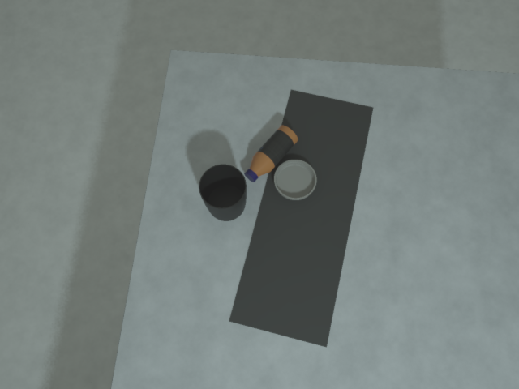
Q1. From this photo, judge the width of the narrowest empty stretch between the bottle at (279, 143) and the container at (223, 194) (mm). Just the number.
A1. 25

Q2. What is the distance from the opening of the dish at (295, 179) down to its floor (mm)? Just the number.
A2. 17

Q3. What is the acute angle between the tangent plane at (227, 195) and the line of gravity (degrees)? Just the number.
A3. 90

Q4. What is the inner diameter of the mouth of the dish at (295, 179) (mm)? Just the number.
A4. 89

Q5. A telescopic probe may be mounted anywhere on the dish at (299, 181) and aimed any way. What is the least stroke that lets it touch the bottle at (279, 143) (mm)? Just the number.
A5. 6

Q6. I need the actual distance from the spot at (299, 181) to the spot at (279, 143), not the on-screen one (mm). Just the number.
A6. 98

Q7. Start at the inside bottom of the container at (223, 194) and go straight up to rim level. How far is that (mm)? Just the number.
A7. 104

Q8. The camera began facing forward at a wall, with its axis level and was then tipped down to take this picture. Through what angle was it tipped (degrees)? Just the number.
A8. 71

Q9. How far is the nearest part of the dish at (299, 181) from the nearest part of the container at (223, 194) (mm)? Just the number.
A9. 69

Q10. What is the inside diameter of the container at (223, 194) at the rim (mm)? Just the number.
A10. 91

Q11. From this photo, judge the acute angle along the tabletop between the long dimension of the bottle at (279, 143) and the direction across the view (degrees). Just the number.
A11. 50

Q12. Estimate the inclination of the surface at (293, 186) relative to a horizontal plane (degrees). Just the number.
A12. 0

